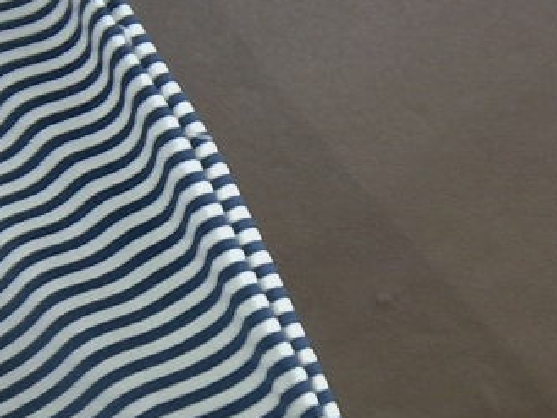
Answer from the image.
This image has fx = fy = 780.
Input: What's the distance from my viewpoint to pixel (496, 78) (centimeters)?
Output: About 21.3 centimeters
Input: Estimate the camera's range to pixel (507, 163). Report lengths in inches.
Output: About 8.2 inches
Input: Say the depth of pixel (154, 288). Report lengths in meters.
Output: About 0.205 meters
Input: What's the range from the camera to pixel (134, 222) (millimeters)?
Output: About 211 millimeters
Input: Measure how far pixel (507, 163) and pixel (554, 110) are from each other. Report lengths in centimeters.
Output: About 1.9 centimeters
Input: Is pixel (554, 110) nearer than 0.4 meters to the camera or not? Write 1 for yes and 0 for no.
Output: 1
